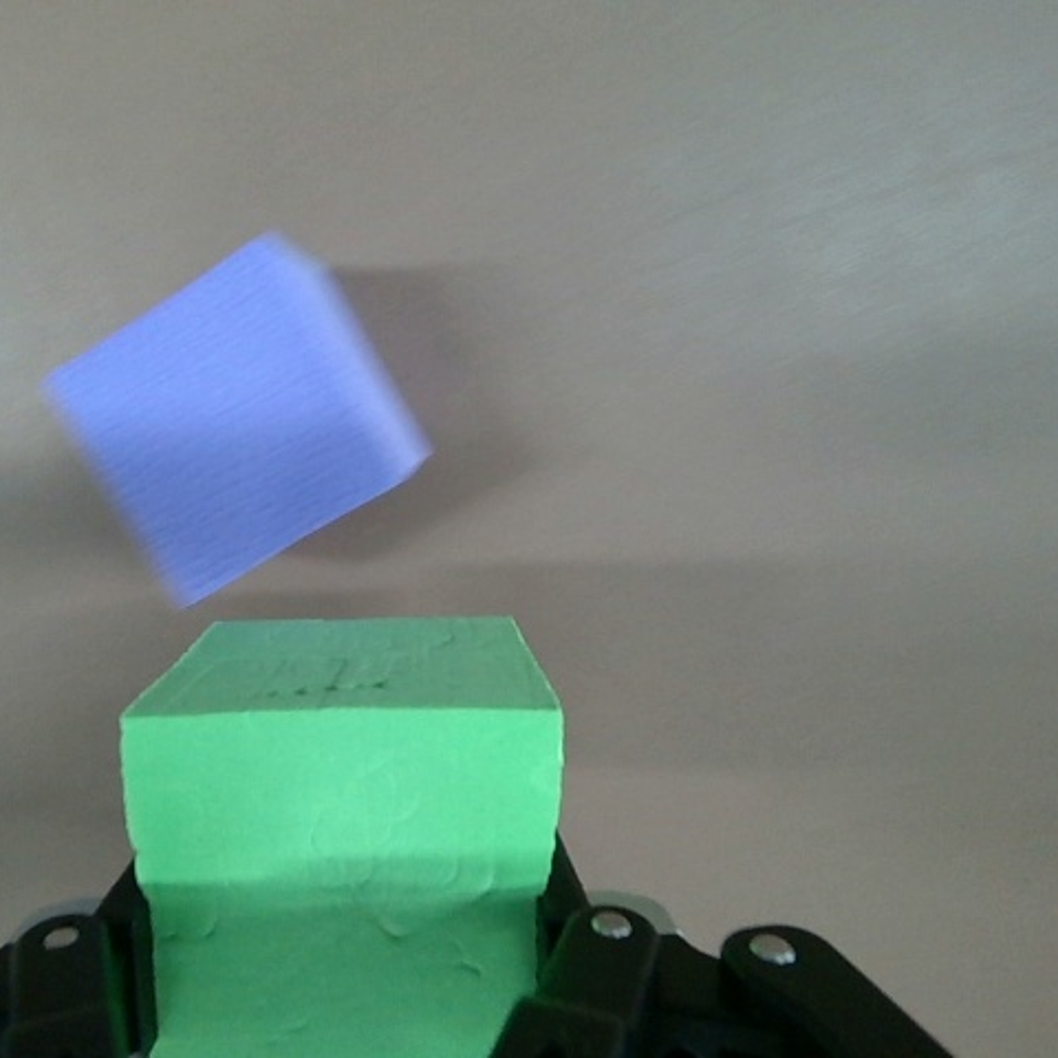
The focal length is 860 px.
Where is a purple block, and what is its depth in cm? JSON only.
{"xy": [239, 446], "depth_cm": 18.5}
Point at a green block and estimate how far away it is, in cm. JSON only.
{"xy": [342, 774], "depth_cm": 11.5}
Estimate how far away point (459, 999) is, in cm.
12.0
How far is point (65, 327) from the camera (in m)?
0.244
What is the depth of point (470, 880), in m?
0.118
